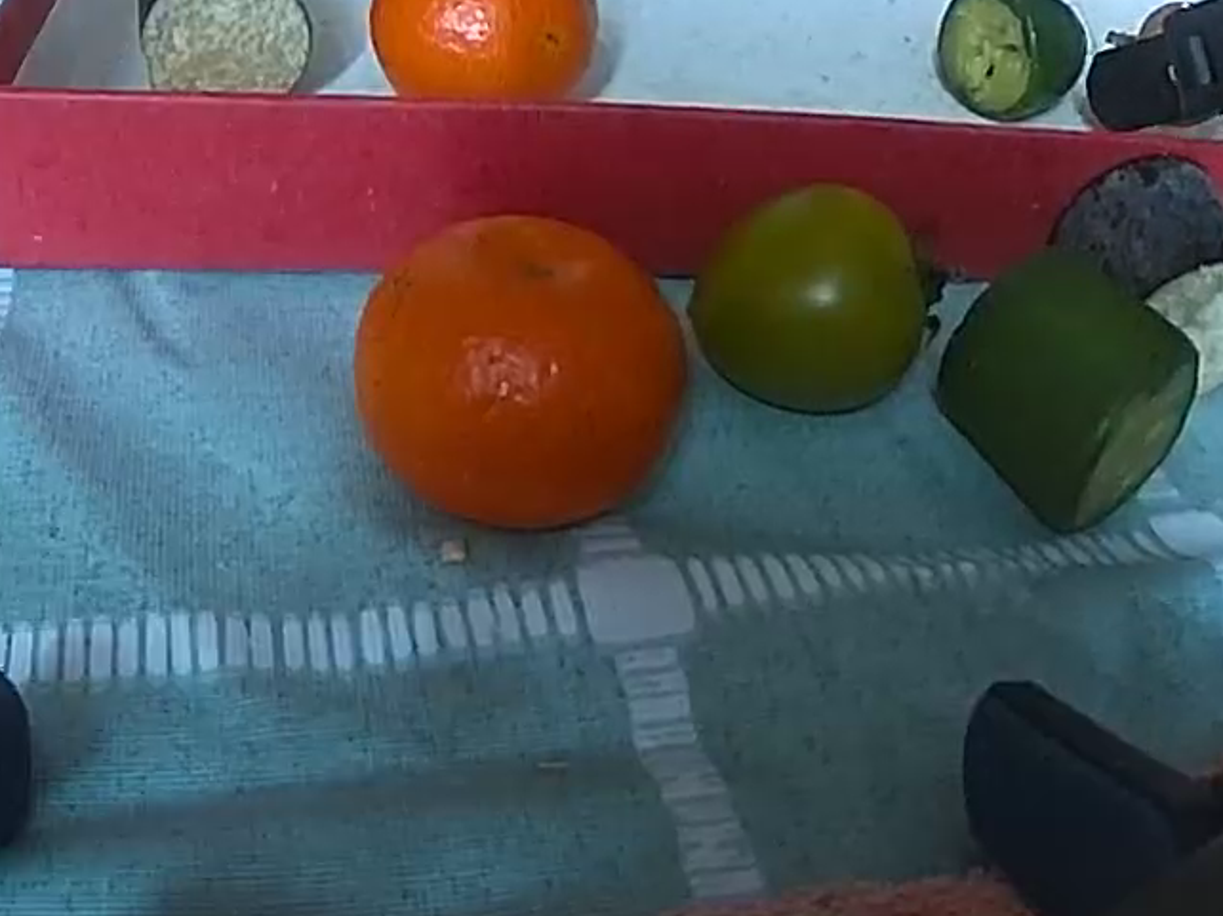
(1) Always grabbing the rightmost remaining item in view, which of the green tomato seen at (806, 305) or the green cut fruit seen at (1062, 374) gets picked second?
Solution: the green tomato
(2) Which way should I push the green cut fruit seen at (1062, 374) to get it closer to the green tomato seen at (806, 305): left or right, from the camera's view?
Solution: left
